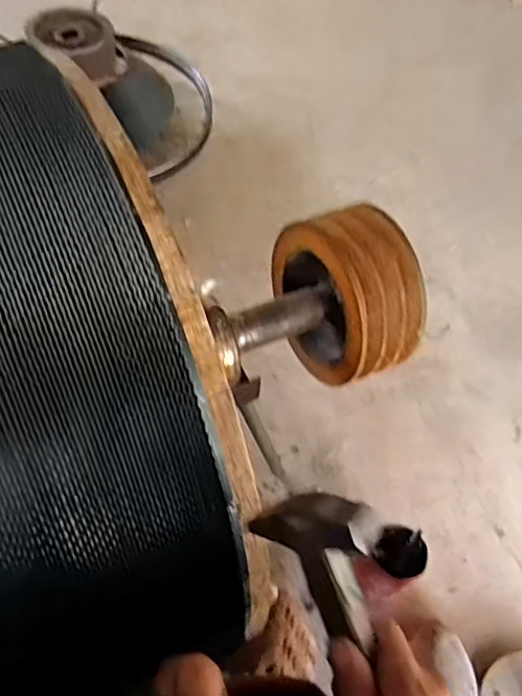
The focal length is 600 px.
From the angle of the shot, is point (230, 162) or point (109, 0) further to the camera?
point (109, 0)

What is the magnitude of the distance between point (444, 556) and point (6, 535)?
72.8cm

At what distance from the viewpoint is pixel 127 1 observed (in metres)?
1.95

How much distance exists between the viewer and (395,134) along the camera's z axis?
158.9cm

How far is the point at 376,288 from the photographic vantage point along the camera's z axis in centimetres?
66.5

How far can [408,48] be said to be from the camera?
1.81m

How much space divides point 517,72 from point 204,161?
113.2cm

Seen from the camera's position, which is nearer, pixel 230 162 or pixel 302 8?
pixel 230 162

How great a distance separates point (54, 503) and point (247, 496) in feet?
0.82

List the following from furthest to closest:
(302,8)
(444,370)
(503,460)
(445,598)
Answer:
(302,8) > (444,370) > (503,460) > (445,598)

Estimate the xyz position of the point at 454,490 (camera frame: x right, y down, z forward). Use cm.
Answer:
(32.5, 24.7, 102.2)

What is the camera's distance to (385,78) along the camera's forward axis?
166.0cm

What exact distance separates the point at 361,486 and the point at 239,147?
898 millimetres

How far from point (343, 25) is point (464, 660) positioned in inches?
65.61

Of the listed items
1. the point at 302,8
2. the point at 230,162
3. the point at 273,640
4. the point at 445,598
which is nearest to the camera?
the point at 273,640

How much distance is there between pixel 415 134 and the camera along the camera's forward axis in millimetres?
1625

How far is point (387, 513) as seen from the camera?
101.2cm

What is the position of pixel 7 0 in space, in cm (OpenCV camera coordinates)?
(-76.0, -102.1, 186.8)

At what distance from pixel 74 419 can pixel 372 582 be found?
526 millimetres

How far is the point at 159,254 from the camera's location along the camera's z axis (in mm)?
367

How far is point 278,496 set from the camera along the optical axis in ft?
3.28

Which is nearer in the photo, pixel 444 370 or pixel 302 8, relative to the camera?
pixel 444 370

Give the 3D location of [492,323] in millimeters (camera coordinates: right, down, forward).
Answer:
(477, -42, 1310)
